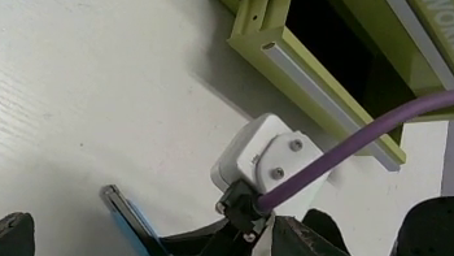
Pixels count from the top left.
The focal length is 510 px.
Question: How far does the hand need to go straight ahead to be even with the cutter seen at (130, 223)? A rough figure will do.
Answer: 5 in from the fingertips.

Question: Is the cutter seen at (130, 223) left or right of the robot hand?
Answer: Confirmed: left.

